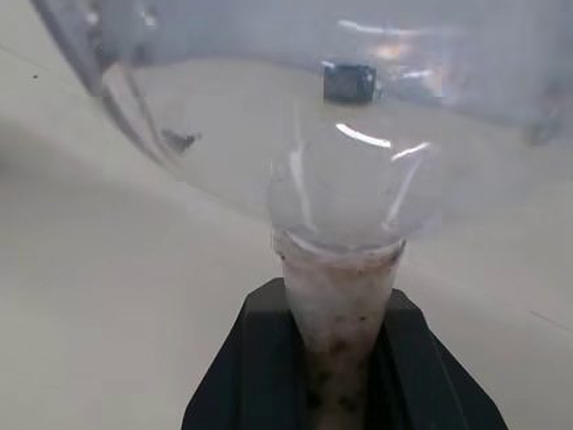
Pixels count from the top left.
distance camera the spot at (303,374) About 6.5 centimeters
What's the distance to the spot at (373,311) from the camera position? About 6.9 centimeters
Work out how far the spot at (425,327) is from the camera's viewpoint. About 7.2 centimeters
